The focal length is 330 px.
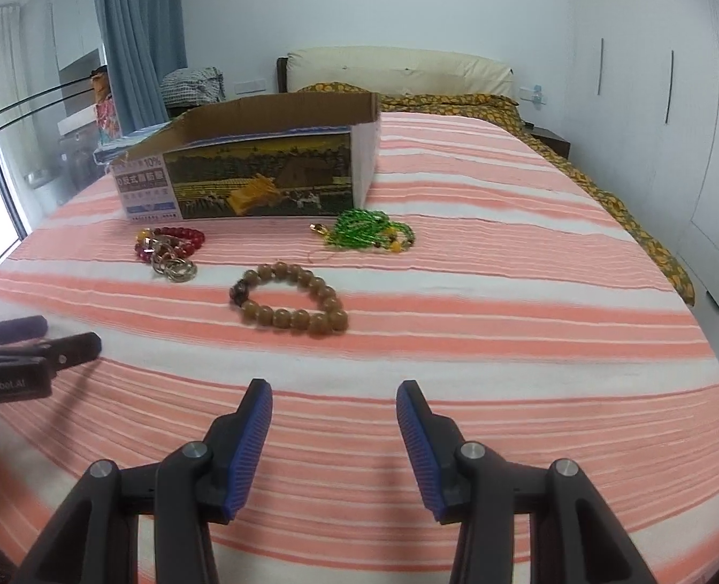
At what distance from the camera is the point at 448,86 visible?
1.951 m

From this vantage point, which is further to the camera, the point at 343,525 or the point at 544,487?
the point at 343,525

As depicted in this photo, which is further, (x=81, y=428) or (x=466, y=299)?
(x=466, y=299)

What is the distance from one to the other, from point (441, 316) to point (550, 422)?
0.092 meters

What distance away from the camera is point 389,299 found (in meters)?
0.211

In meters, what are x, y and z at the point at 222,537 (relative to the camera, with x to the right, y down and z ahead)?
(-0.054, 0.101, 0.098)

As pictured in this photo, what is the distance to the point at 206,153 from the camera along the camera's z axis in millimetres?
256

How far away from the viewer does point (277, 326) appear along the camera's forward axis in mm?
191

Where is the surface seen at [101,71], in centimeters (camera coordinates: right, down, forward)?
(-147.3, -132.8, 113.9)

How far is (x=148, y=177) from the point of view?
27.4 centimetres

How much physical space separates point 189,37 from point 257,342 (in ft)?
9.698

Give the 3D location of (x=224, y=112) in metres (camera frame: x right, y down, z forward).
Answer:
(-0.191, -0.266, 0.401)

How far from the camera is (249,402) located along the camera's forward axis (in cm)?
9.7

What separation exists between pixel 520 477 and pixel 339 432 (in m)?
0.091

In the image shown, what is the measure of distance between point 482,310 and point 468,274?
37 millimetres

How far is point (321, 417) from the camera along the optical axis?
0.147 metres

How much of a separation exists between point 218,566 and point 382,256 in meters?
0.222

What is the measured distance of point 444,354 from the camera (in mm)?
176

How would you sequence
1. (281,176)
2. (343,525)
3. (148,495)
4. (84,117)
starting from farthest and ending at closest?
(84,117) → (281,176) → (343,525) → (148,495)

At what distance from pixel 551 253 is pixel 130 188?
42.6cm

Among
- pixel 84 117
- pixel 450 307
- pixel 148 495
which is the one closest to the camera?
pixel 148 495

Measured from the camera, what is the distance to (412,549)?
9.9cm

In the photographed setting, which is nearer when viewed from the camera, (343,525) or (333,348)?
(343,525)
